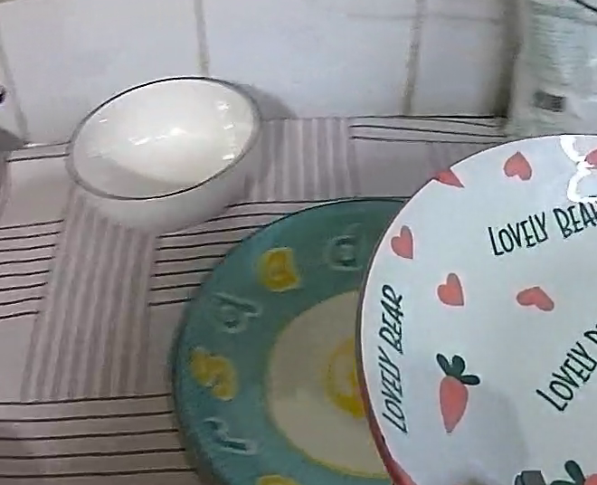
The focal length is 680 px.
Quick check: how far is the table near 2,356 from the teal plate near 274,356? -> 6.6 inches
Quick check: how far is point 583,442 from point 527,215? -> 3.2 inches
Quick check: how far is point 316,278 from point 564,380? -> 7.5 inches
